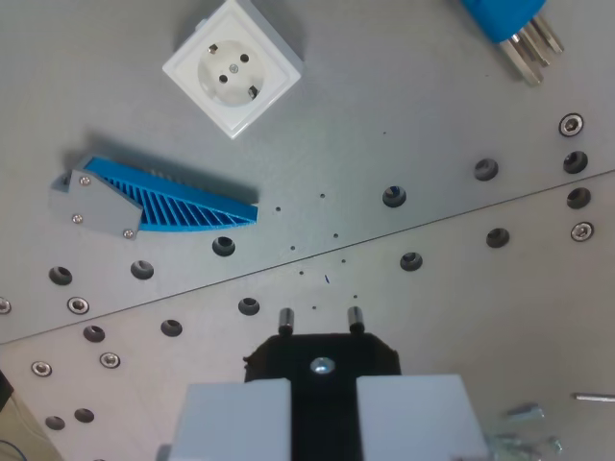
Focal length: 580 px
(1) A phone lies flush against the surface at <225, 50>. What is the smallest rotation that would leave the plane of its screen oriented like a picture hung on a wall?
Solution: Roughly 56 deg.
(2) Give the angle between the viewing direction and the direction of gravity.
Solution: Roughly 26 deg.
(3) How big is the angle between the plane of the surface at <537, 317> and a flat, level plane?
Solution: Roughly 0 deg.
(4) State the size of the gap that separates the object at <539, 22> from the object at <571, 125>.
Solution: Roughly 0.050m.
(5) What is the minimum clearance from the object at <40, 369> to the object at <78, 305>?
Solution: Roughly 0.061m.
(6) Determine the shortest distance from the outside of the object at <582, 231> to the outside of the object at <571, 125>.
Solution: Roughly 0.074m.
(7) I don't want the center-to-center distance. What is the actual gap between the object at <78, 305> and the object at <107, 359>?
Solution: Roughly 0.044m.
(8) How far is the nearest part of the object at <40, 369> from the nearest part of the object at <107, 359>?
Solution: Roughly 0.044m.
